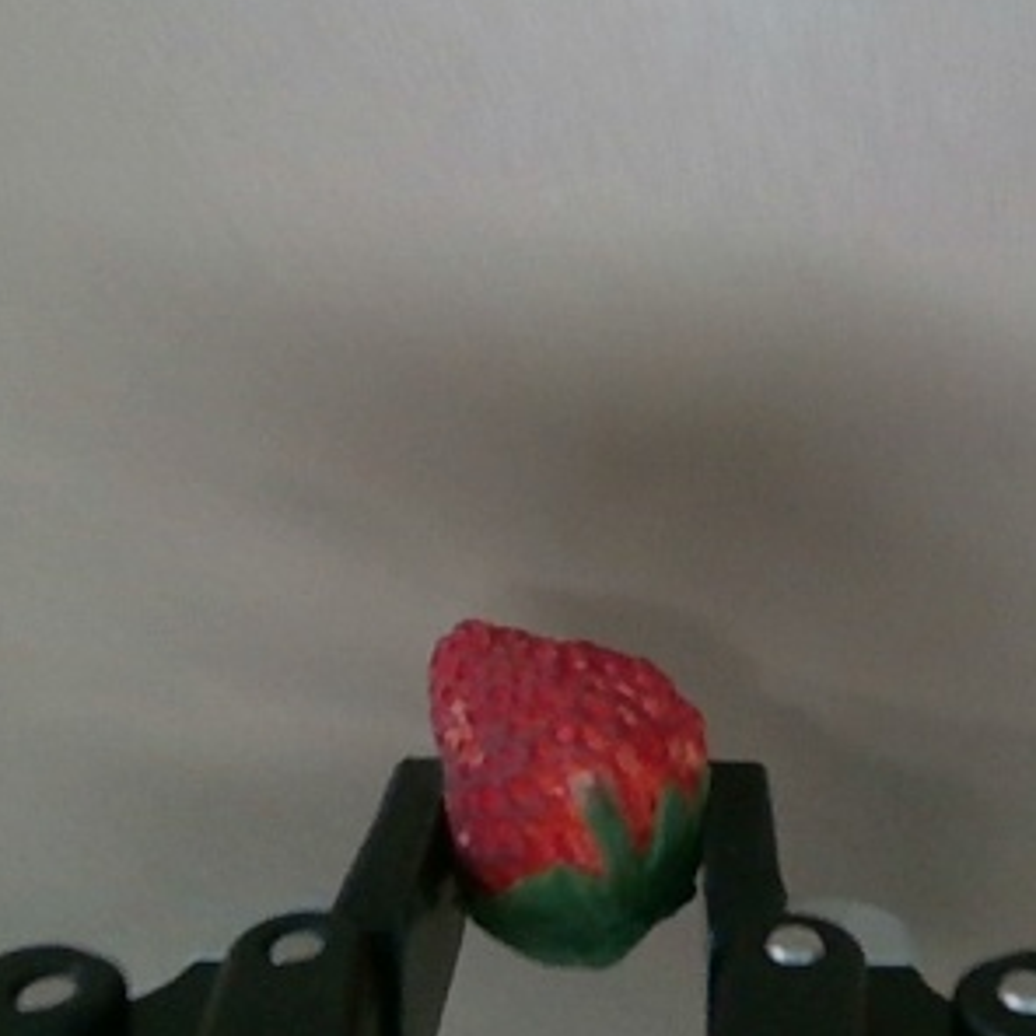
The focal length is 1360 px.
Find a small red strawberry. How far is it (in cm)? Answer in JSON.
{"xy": [568, 736], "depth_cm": 13.8}
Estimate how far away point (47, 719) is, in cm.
20.1
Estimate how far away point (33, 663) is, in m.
0.20
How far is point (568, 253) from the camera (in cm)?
18.6
